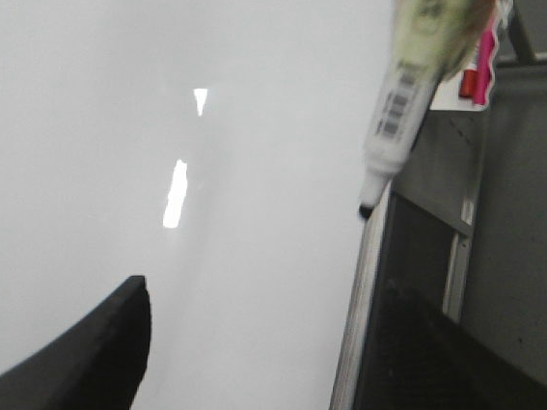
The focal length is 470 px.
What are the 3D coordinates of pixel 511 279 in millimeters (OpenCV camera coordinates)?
(576, 178, 1184)

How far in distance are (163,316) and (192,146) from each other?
13.9 cm

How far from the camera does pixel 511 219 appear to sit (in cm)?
120.9

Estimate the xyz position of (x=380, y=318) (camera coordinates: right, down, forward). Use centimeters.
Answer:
(2.6, 2.7, 11.7)

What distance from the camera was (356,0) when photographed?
0.446 m

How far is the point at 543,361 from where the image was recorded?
3.702 feet

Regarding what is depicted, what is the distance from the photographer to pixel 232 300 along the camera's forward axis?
39.9cm

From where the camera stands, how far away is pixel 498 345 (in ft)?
3.897

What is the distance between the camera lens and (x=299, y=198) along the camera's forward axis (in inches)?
16.56

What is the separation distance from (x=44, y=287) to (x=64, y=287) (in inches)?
0.52

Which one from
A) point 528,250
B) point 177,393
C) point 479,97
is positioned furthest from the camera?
point 528,250

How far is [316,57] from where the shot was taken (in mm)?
431

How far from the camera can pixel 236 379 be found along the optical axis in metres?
0.400

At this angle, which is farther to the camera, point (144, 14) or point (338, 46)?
point (338, 46)

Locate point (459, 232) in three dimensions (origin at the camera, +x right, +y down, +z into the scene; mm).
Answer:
(303, 45, 788)

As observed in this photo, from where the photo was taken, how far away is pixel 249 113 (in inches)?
16.07

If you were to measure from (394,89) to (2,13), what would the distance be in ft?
1.085

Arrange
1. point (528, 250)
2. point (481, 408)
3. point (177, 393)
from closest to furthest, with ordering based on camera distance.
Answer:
point (481, 408) < point (177, 393) < point (528, 250)

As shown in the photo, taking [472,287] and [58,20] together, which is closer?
[58,20]

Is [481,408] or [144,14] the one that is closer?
[481,408]

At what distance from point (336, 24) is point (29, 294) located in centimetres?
34.5

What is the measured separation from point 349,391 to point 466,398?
1.240 feet

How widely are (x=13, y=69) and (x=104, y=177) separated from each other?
0.102m
